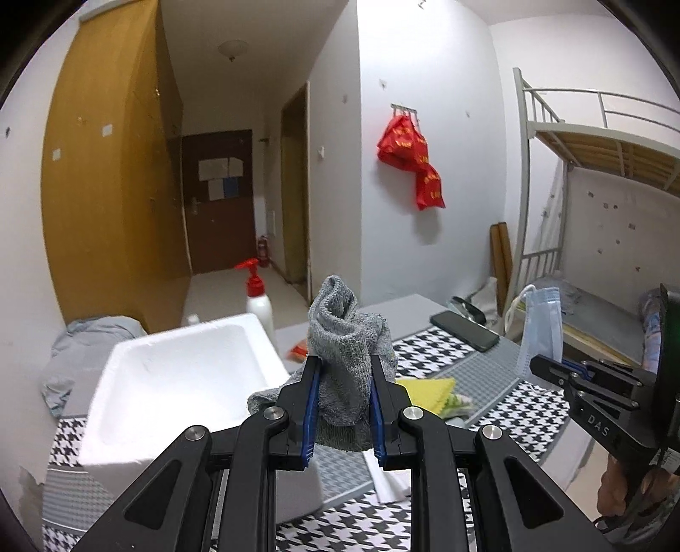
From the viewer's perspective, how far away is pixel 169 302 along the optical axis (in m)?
1.802

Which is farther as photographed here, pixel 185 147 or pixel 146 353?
pixel 185 147

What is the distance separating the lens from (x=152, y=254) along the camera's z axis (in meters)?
1.443

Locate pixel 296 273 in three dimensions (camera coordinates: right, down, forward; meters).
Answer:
(-0.516, -0.254, 2.941)

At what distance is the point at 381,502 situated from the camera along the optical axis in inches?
8.34

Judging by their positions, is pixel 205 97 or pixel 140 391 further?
pixel 205 97

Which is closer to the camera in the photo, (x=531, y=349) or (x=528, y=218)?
(x=531, y=349)

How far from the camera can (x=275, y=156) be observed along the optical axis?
268.7 cm

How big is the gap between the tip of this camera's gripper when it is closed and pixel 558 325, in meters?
0.186

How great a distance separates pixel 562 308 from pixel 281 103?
318.9 centimetres

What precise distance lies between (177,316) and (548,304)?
243.8cm

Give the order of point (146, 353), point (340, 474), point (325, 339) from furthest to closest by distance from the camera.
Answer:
point (340, 474)
point (146, 353)
point (325, 339)

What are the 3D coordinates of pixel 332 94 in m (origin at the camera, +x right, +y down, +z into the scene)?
(-0.060, -1.342, 1.372)

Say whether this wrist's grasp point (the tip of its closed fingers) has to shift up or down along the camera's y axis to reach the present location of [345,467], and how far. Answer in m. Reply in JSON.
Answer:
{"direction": "down", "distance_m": 0.169}

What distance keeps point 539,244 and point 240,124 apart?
3913mm

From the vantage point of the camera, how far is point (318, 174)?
5.853ft

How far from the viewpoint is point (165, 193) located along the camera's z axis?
194.3 cm

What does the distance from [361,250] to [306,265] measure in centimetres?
152.1

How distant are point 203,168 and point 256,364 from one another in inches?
148.56

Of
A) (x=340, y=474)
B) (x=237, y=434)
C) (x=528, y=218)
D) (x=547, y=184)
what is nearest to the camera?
(x=237, y=434)

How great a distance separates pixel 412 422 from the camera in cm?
6.9

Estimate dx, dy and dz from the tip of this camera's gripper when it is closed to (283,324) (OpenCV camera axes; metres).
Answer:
(-0.484, 0.202, 1.992)

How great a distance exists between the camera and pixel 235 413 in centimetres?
29.4

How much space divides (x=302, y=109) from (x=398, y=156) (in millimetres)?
1283

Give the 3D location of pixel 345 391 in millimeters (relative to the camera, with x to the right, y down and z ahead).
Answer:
(2, 40, 104)

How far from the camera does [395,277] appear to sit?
1.650m

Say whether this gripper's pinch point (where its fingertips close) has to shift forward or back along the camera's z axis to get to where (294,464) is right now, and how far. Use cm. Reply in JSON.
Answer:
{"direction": "back", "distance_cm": 6.8}
